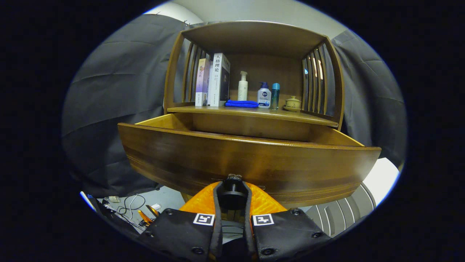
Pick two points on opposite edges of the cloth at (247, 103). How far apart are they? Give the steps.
Physical size ≈ 13.8 cm
Opposite edges: (225, 103), (259, 104)
Size in the image = √((259 − 225)² + (104 − 103)²) = 34 px
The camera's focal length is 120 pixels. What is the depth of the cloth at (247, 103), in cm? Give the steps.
Distance = focal length × physical size ÷ size in the image = 120 × 13.8 ÷ 34 = 48.7 cm
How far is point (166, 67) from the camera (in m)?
0.71
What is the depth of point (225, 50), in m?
0.48
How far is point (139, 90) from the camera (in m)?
0.60
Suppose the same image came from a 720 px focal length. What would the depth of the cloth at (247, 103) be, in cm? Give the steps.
Distance = focal length × physical size ÷ size in the image = 720 × 13.8 ÷ 34 = 292.2 cm
